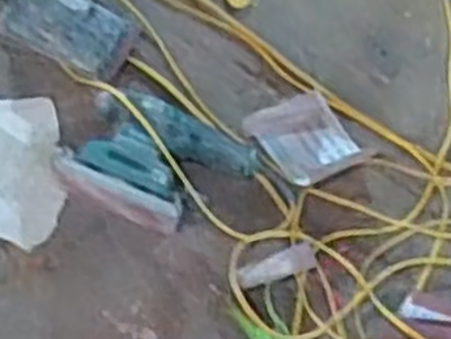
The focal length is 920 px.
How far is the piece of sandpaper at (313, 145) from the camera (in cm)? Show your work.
Endpoints: (243, 120), (369, 155)
Real size ≈ 18.5 cm
Size in the image = √((369 - 243)² + (155 - 120)²) = 131 px
Depth = focal length × real size / size in the image = 920 × 18.5 / 131 = 129.9 cm
